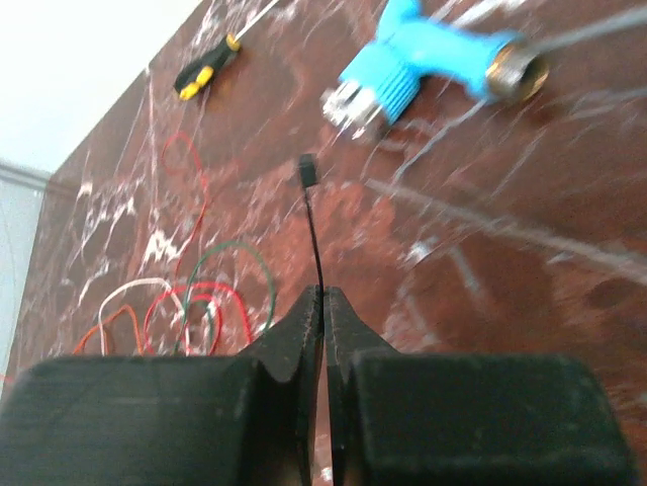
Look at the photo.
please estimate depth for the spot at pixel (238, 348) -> about 26.5 cm
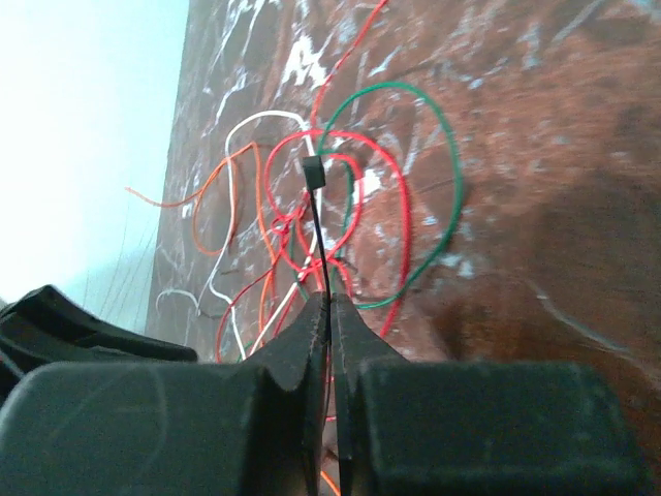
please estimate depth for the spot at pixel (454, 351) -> about 13.3 cm
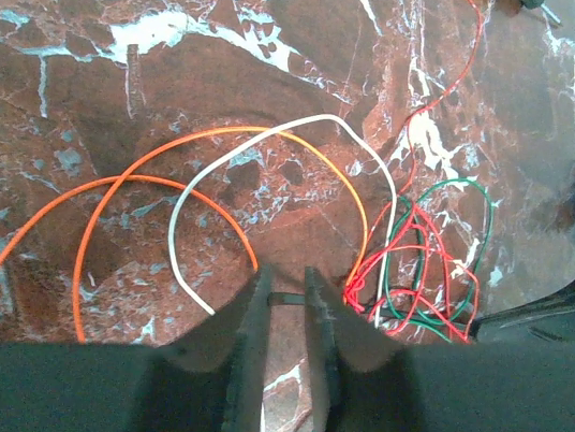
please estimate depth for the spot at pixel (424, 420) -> about 3.0 cm
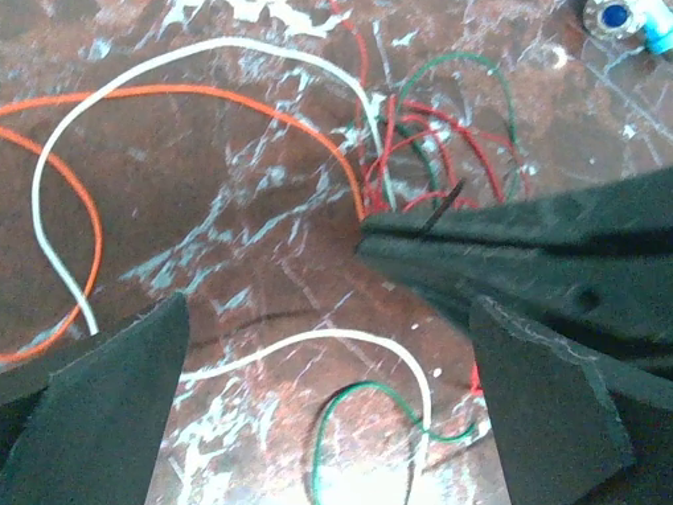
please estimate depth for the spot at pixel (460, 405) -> about 25.0 cm
